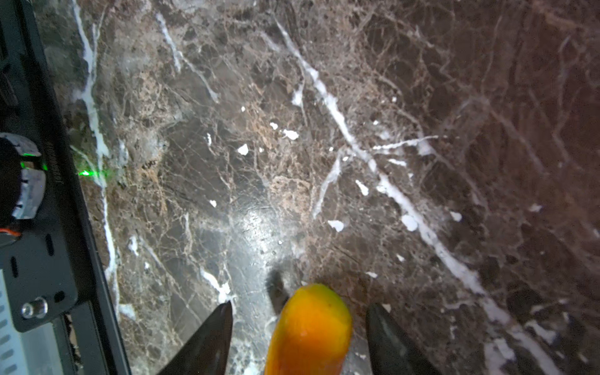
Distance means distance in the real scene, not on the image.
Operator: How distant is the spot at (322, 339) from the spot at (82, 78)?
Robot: 23.6 centimeters or so.
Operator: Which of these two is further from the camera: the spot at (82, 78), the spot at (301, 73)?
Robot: I'd go with the spot at (82, 78).
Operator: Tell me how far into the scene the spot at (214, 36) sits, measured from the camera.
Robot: Roughly 13.5 centimeters from the viewpoint.
